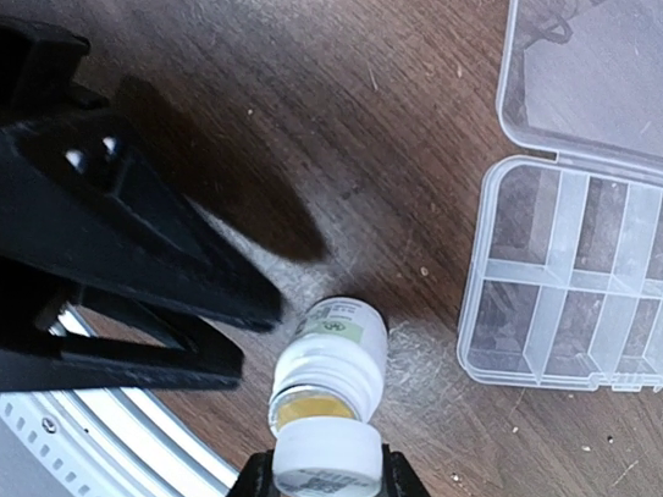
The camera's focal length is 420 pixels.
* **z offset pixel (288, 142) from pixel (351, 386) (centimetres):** 2.9
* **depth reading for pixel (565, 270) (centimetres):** 10.2
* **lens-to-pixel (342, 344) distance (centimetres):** 10.3
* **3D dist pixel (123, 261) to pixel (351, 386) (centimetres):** 5.8
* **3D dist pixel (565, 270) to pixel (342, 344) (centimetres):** 6.4
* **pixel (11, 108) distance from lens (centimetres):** 6.8
